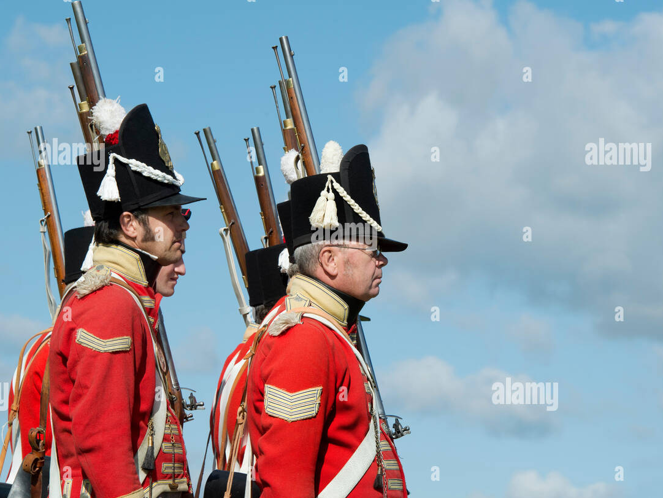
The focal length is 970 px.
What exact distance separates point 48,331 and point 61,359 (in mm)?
2090

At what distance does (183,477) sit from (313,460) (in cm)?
129

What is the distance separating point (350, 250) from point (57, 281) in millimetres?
6257

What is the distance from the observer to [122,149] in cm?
580

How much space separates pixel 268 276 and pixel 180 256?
387 cm

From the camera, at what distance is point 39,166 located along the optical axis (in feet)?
35.5

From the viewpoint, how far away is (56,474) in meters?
5.20

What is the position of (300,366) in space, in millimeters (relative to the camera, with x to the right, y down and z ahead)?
(-144, 541, 4467)

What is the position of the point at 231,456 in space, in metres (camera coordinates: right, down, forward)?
(-0.52, 1.08, 5.06)

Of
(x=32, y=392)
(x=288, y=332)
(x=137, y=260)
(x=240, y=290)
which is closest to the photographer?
(x=288, y=332)

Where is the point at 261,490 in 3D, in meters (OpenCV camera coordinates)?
(-0.33, 1.14, 4.58)

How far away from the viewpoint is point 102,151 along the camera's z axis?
586cm

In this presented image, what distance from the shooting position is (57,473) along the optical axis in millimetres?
5189

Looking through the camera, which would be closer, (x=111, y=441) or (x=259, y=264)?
(x=111, y=441)

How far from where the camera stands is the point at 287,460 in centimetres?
433

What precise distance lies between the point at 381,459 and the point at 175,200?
6.54ft

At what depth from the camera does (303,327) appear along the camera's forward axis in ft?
15.2

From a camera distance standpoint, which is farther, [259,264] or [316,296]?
[259,264]

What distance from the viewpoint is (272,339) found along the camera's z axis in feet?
15.6

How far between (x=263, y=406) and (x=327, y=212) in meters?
1.10

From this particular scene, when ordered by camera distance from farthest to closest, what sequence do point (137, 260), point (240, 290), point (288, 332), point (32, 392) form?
point (240, 290), point (32, 392), point (137, 260), point (288, 332)

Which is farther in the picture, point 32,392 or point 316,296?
point 32,392

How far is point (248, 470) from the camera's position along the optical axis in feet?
15.6
